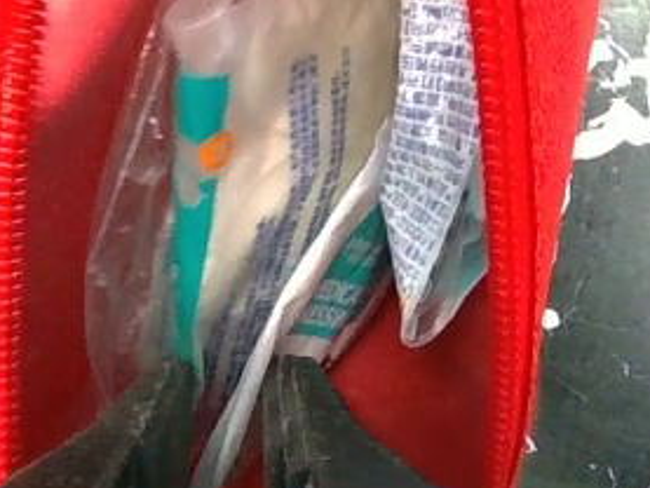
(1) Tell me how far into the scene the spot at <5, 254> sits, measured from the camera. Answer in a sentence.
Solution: Looking through the camera, the spot at <5, 254> is about 97 millimeters away.
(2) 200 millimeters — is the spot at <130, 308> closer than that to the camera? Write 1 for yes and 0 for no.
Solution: 1
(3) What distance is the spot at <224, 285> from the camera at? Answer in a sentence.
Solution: The range from the camera to the spot at <224, 285> is 134 millimeters.
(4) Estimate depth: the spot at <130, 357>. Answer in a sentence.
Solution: The spot at <130, 357> has a depth from the camera of 130 millimeters.
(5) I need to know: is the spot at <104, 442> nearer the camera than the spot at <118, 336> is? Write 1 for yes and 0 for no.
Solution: 1
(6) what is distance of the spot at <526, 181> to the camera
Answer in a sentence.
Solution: In this image, the depth of the spot at <526, 181> is roughly 90 millimeters.
